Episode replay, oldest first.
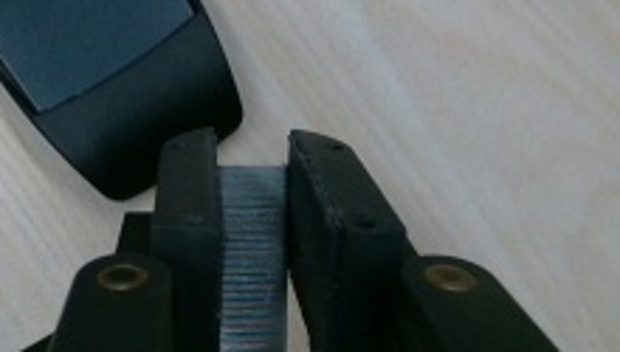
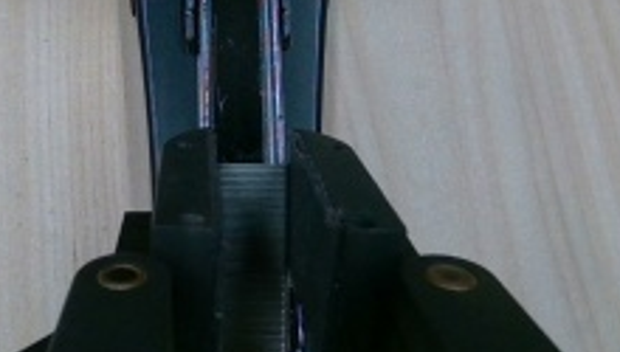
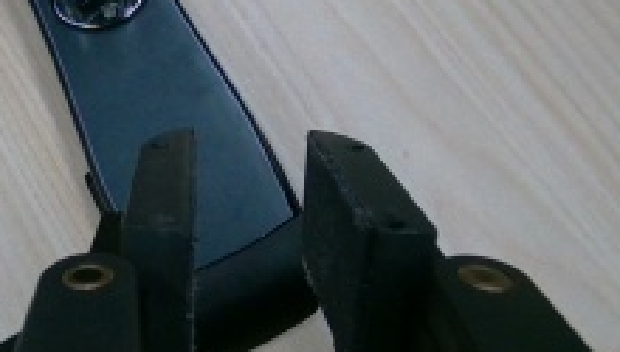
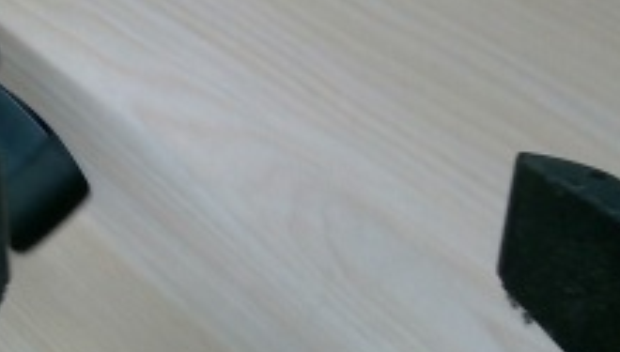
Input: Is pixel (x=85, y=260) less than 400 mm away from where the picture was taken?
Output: yes
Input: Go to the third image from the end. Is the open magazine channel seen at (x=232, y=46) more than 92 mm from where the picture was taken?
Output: yes
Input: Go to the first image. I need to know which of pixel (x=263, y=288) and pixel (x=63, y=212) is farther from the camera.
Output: pixel (x=63, y=212)
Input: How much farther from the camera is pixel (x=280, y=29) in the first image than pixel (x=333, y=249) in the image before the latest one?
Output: 71 mm
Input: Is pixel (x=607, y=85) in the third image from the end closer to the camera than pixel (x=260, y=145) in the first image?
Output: no
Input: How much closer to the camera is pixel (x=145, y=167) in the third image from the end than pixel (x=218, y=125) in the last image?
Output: 104 mm
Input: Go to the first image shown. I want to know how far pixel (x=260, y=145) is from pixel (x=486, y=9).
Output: 68 mm
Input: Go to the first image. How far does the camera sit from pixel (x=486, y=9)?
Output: 165 mm
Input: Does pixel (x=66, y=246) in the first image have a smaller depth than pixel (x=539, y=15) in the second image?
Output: yes
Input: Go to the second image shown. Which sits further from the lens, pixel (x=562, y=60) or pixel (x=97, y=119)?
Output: pixel (x=562, y=60)
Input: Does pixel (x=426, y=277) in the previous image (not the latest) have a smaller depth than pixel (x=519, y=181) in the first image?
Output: yes
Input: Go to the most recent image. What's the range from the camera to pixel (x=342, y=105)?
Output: 276 mm
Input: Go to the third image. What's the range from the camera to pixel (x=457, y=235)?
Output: 195 mm
